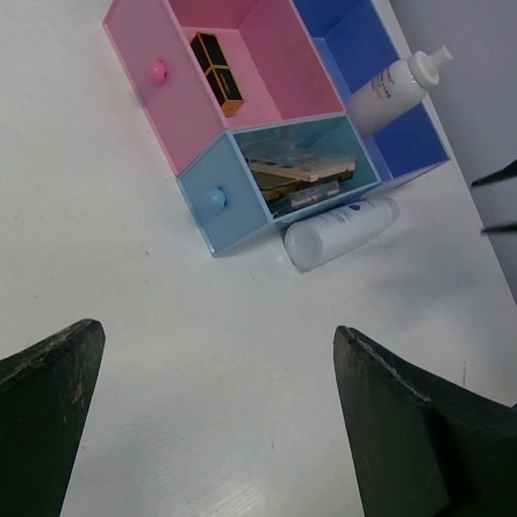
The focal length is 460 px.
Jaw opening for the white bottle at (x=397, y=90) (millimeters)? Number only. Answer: 43
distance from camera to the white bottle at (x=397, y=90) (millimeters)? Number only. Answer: 414
